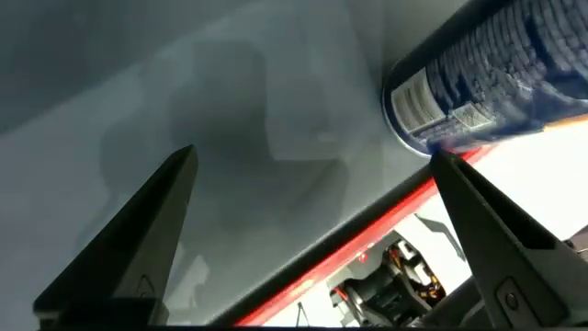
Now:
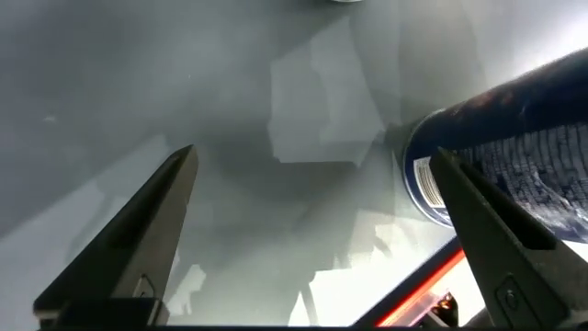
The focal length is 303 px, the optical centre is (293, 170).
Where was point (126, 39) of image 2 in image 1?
out of view
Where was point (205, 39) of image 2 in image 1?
out of view
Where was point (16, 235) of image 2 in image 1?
[41, 123]
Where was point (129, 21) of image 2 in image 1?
out of view
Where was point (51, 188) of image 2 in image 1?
[75, 83]
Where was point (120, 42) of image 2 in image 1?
out of view
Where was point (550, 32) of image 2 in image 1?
out of view
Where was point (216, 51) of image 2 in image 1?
out of view
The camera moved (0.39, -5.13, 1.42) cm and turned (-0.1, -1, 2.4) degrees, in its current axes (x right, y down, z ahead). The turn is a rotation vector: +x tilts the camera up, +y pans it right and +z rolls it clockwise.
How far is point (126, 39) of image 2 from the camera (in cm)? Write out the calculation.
Match in image 1: out of view, so can't triangulate
Estimated depth ≈ 16.1 cm
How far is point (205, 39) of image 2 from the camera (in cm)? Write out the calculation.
Match in image 1: out of view, so can't triangulate
Estimated depth ≈ 16.5 cm
